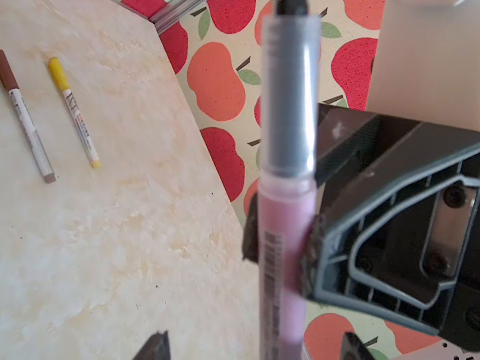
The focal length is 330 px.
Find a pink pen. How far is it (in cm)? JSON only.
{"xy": [292, 30], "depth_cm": 5.5}
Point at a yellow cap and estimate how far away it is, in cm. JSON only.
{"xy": [57, 73], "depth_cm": 42.6}
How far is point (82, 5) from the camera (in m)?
0.558
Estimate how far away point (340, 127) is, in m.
0.118
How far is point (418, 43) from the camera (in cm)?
13.1
